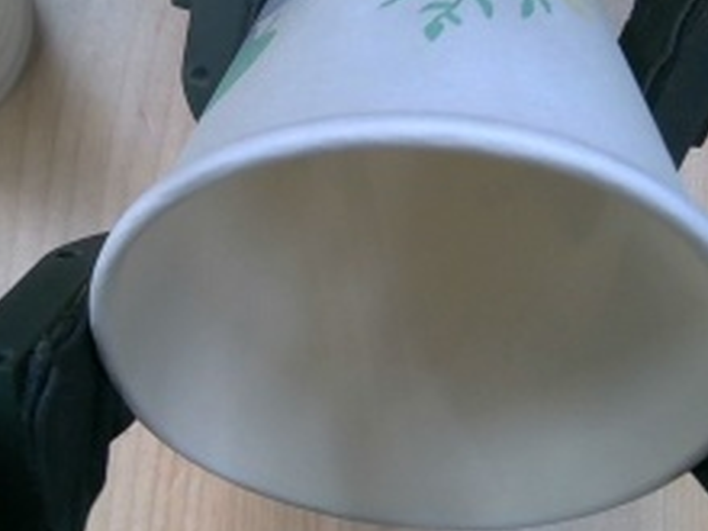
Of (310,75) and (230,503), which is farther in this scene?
(230,503)

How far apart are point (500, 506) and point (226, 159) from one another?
59 mm

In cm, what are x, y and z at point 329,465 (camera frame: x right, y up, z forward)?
(-0.3, -2.6, 9.2)

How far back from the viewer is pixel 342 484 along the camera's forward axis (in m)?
0.092

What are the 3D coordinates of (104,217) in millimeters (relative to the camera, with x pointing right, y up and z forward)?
(-68, 13, 185)

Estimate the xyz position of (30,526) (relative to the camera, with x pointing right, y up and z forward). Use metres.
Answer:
(-0.032, -0.026, 0.067)

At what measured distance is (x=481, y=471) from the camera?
91mm

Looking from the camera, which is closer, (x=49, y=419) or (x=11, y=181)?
(x=49, y=419)

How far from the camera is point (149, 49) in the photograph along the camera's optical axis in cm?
19.2

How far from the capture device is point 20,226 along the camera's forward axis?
18.1 centimetres

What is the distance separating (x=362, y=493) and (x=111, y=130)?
5.32 inches

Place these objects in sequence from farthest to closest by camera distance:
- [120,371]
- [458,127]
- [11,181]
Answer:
1. [11,181]
2. [120,371]
3. [458,127]

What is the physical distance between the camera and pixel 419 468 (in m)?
0.093

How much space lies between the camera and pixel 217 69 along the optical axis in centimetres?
9.4

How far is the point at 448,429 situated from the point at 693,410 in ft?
0.098

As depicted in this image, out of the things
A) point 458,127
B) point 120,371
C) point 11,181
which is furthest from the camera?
point 11,181

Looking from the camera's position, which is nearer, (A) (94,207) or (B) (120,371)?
(B) (120,371)

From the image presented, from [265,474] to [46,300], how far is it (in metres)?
0.035

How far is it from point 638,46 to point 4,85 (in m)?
0.157

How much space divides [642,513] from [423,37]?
0.182 metres

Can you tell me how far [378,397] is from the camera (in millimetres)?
95

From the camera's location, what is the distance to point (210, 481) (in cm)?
18.2

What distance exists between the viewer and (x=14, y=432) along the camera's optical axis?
64mm
